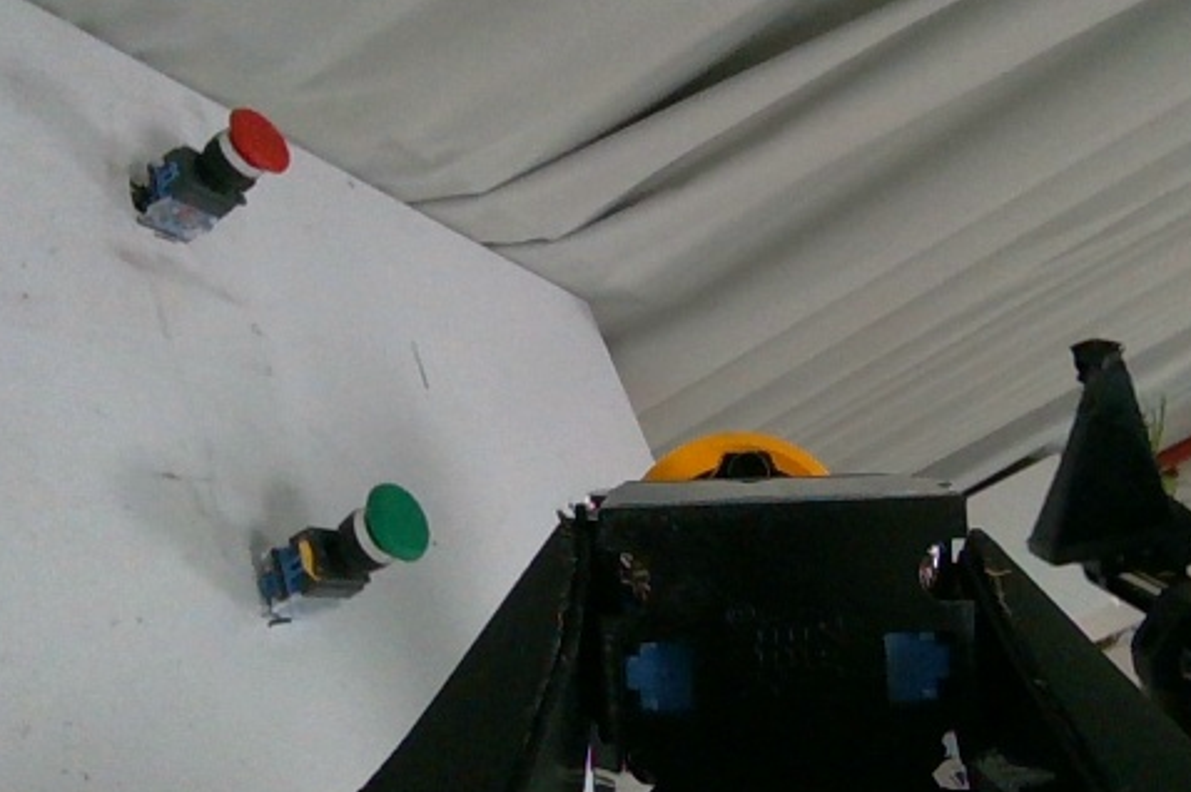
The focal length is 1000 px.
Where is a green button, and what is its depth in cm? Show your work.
Pixel: (397, 524)
Edge pixels: (374, 488), (419, 556)
Size in the image = sqrt((419 - 374)**2 + (556 - 488)**2) = 82 px
True size ~ 3.8 cm
Depth = focal length * true size / size in the image = 1000 * 3.8 / 82 = 46.3 cm
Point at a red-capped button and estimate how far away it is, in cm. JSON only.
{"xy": [257, 140], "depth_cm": 50.5}
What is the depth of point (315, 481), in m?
0.529
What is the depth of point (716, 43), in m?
0.726
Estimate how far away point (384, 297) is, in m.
0.701
